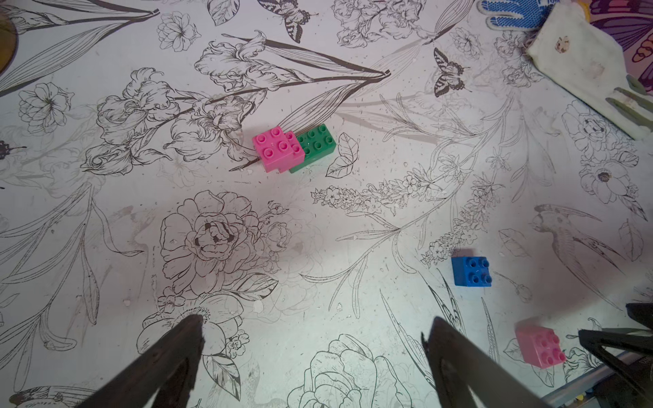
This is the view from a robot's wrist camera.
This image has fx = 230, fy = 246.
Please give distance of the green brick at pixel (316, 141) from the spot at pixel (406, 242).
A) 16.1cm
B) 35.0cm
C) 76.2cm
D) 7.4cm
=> A
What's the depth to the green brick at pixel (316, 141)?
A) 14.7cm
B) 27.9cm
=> B
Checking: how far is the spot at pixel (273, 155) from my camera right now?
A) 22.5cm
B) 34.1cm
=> A
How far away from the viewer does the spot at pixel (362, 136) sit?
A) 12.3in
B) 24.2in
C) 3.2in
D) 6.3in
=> A
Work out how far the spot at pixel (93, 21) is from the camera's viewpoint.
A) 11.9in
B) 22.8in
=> A
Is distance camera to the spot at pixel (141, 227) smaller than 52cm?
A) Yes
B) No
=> A
